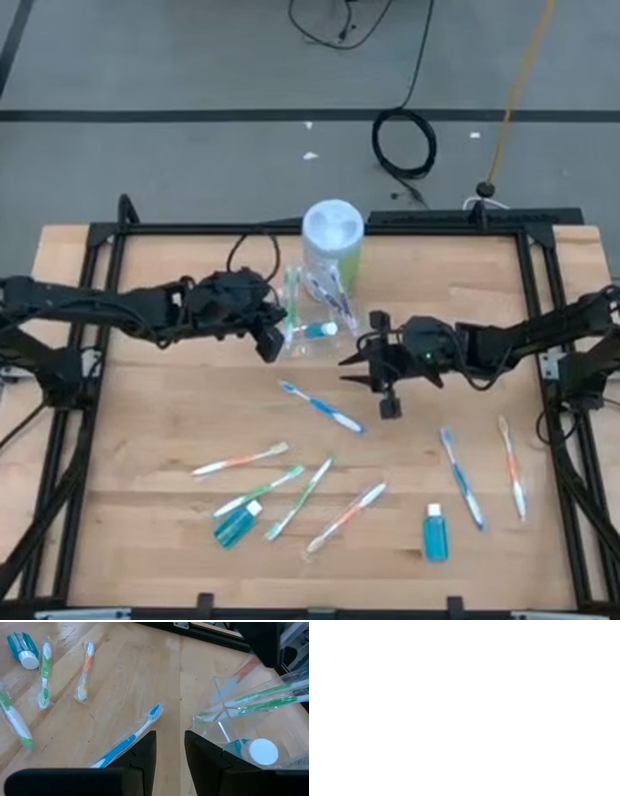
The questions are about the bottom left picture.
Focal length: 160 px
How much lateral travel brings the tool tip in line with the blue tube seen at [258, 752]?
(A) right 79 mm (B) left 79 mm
A
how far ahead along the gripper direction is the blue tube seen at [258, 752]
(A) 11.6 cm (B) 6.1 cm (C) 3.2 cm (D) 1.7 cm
D
